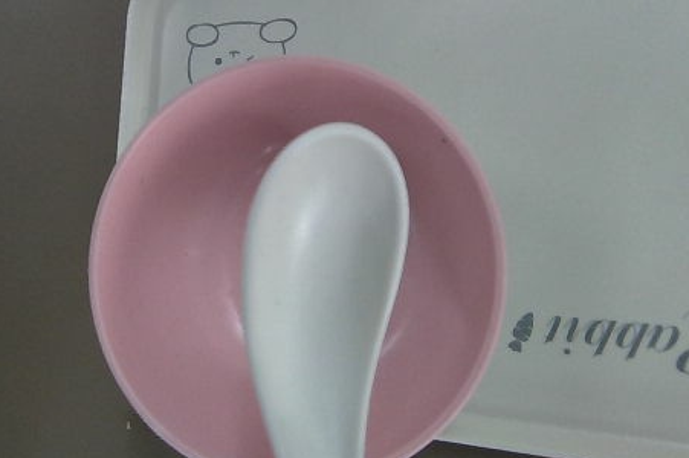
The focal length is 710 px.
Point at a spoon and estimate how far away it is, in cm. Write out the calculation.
Location: (327, 220)
Endpoints: (245, 322), (382, 337)
Apparent span = √((382 - 245)² + (337 - 322)²) = 138 px
Real span ≈ 3.7 cm
Distance = focal length × real span / apparent span = 710 × 3.7 / 138 = 19.0 cm
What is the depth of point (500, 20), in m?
0.308
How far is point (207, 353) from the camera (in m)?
0.264
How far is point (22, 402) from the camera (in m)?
0.380
